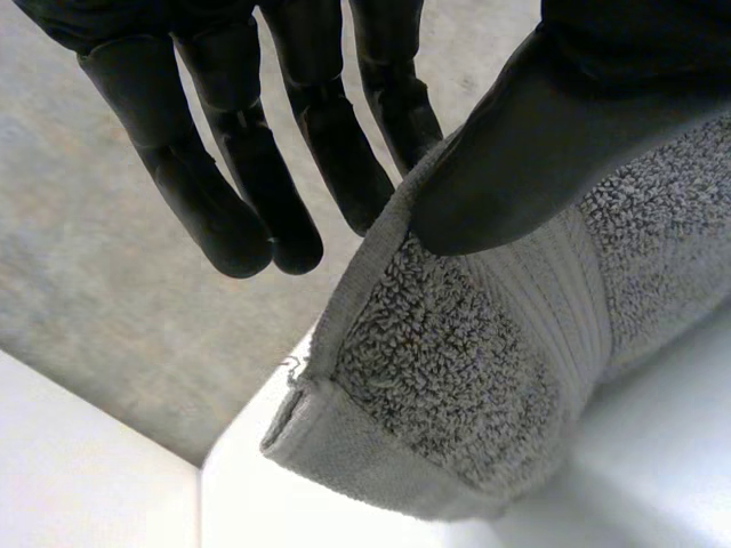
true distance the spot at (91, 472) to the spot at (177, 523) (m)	0.120
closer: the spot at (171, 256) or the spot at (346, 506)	spot at (346, 506)
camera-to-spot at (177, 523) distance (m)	0.551
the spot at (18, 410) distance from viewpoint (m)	0.533
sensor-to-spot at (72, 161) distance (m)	0.602
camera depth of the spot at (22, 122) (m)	0.579
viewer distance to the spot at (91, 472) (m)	0.531
